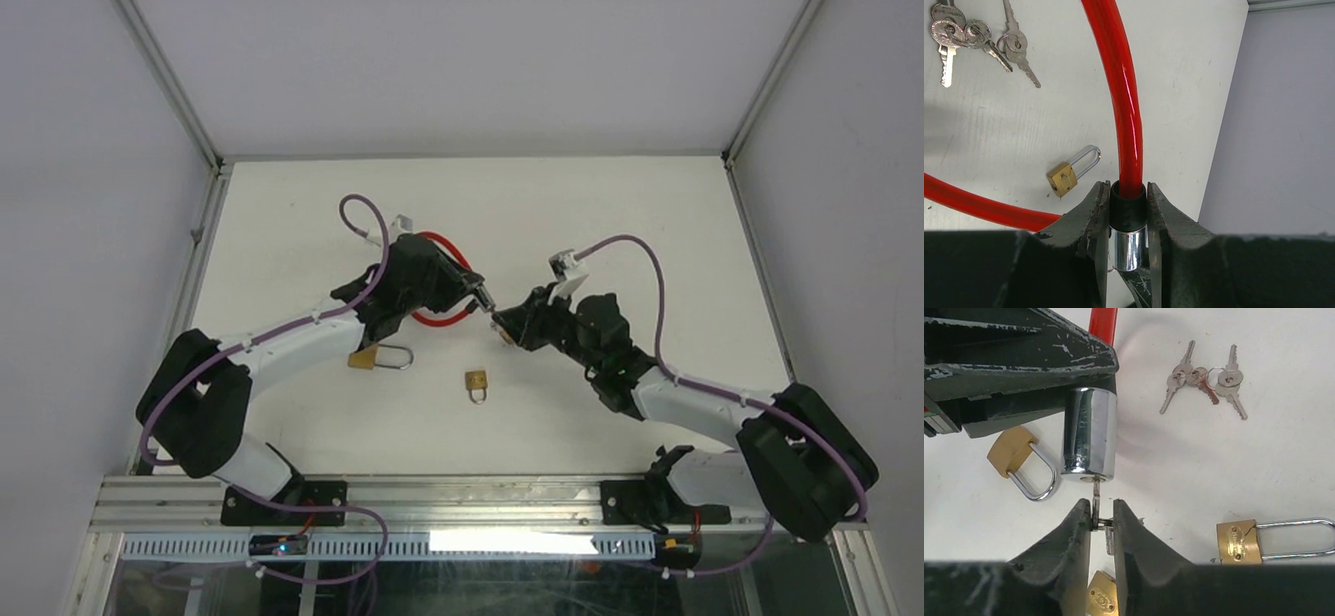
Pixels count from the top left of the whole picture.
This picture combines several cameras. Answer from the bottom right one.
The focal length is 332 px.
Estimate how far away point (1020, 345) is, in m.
0.141
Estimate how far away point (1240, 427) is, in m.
0.260
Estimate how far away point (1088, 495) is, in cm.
31.2
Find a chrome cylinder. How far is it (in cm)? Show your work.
Pixel: (1090, 439)
Edge pixels: (1087, 474), (1092, 388)
Apparent span = √((1092 - 1087)² + (474 - 388)²) = 86 px
True span ≈ 3.9 cm
Distance = focal length · true span / apparent span = 332 · 3.9 / 86 = 15.1 cm
